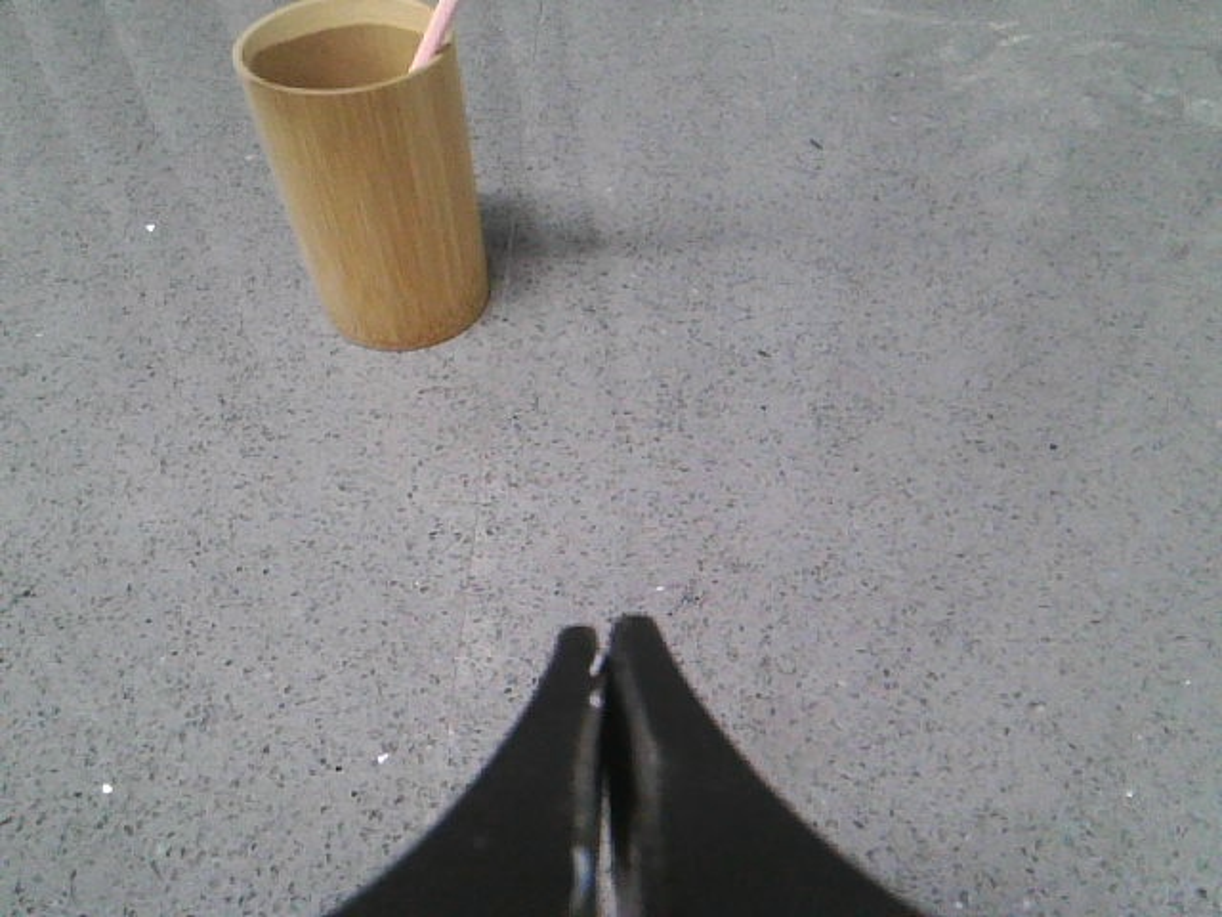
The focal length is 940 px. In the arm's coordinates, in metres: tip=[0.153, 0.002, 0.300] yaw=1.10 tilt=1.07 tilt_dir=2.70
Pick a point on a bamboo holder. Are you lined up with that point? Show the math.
Bamboo holder: pixel (367, 148)
Going straight down, the gripper lands: below the picture
Gap right in the picture ≈ -0.096 m
Gap up in the picture ≈ 0.261 m
Picture right, in the arm's axes = (cos(yaw), sin(yaw)) = (cos(1.10), sin(1.10)) = (0.454, 0.891)
Picture up, in the arm's axes = (-sin(yaw), cos(yaw)) = (-0.891, 0.454)
Move = gap right · picture right + gap up · picture up = -0.096 · (0.454, 0.891) + 0.261 · (-0.891, 0.454) = (-0.276, 0.033) m
New position = tip + move = (0.153, 0.002) + (-0.276, 0.033) = (-0.123, 0.035) m
Length of the move = √((-0.276)² + 0.033²) = 0.278 m
Lined up (within 0.02 m)? 0.278 ≥ 0.02, so no
